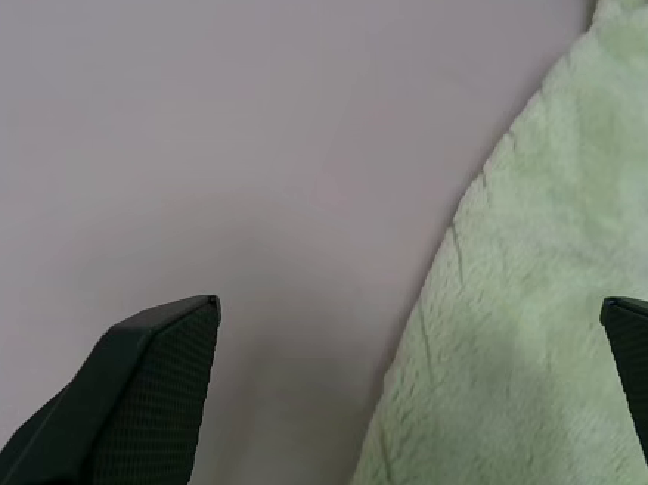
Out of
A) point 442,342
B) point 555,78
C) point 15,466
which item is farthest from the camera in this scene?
point 555,78

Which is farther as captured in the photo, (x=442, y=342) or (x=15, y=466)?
(x=442, y=342)

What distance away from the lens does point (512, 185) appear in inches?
7.28

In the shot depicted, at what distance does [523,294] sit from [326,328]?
0.183 feet

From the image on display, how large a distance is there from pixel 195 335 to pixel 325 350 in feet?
0.220

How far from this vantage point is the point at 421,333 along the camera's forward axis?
0.150 m

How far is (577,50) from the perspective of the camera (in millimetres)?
218

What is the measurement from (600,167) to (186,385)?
162 millimetres

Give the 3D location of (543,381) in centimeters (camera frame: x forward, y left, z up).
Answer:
(14.5, -5.6, -3.6)

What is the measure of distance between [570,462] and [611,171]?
0.104m

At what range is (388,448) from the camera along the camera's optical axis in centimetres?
13.2

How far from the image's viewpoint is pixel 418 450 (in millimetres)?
133

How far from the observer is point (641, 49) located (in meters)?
0.213

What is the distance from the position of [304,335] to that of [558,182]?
9.9cm

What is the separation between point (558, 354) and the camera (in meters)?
0.149

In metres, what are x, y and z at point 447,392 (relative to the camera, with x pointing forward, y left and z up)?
(0.141, -0.031, -0.037)

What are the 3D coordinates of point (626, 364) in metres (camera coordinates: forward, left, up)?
(0.094, -0.051, -0.021)

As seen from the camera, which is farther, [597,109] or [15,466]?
[597,109]

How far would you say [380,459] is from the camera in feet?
0.429

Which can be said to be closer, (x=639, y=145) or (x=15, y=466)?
(x=15, y=466)

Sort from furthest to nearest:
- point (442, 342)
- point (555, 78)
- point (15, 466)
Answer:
point (555, 78) > point (442, 342) > point (15, 466)

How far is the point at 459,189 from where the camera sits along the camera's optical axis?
195 millimetres
